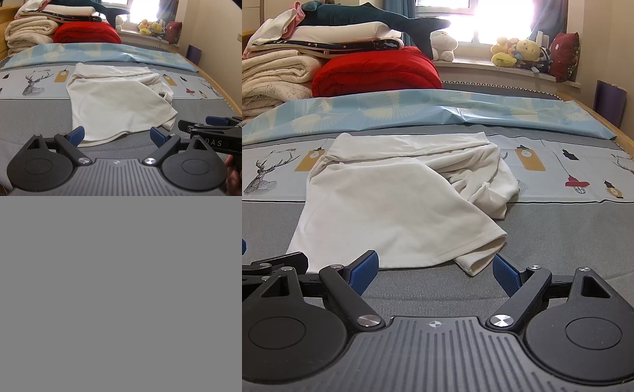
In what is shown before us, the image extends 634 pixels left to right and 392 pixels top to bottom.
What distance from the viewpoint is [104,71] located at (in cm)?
57.4

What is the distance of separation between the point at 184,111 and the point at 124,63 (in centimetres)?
51.3

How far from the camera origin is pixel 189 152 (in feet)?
0.203

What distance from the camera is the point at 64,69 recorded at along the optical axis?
0.582m

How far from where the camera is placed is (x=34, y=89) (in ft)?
1.351

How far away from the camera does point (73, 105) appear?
0.373 metres

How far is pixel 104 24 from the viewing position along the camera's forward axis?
2.718 feet

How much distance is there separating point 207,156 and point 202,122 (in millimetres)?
475

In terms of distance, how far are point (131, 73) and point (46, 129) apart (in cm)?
50.6

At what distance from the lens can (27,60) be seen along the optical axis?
0.595m

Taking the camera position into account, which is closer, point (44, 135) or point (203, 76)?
point (44, 135)

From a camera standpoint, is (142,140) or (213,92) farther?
(213,92)

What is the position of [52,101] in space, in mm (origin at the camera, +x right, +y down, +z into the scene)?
(-254, -3, 381)

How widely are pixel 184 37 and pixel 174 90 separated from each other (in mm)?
1302

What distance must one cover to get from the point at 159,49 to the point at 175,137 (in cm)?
149.2

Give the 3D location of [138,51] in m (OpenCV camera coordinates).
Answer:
(0.175, -0.437, 0.909)

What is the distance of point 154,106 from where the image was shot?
0.386 metres

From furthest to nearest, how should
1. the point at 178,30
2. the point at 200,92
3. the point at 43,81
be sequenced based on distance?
the point at 178,30, the point at 200,92, the point at 43,81

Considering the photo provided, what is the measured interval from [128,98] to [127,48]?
25.72 inches

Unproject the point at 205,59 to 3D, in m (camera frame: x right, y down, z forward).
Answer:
(1.188, -0.573, 1.119)

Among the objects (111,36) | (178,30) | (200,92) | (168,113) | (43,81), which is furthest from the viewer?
(178,30)

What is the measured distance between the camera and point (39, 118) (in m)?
0.310

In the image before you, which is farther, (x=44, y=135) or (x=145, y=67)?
(x=145, y=67)
